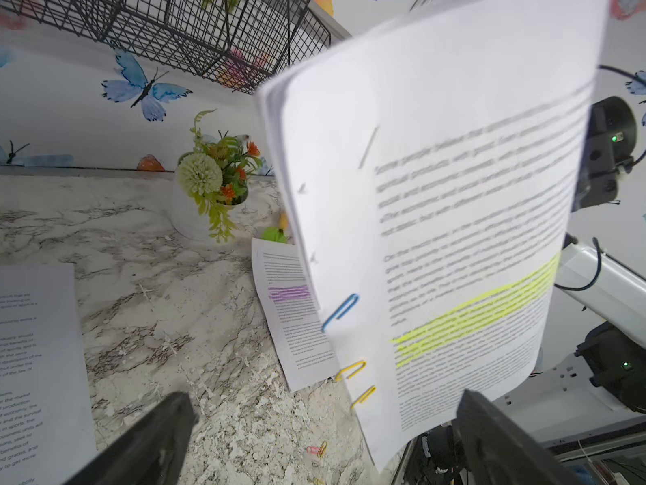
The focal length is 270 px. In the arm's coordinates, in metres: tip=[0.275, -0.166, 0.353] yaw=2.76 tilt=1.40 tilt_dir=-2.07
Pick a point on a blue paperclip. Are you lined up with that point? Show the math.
Blue paperclip: at (341, 311)
Going straight down, the gripper lands: below the picture
Error right in the picture ≈ 0.007 m
Error up in the picture ≈ 0.036 m
Picture right, in the arm's axes = (cos(yaw), sin(yaw)) = (cos(2.76), sin(2.76)) = (-0.928, 0.372)
Picture up, in the arm's axes = (-sin(yaw), cos(yaw)) = (-0.372, -0.928)
Move = error right × picture right + error up × picture up = 0.007 × (-0.928, 0.372) + 0.036 × (-0.372, -0.928) = (-0.020, -0.031) m
New position = tip + move = (0.275, -0.166) + (-0.020, -0.031) = (0.255, -0.197) m
Distance to move = √((-0.020)² + (-0.031)²) = 0.037 m
Lined up (within 0.02 m)? 0.037 ≥ 0.02, so no
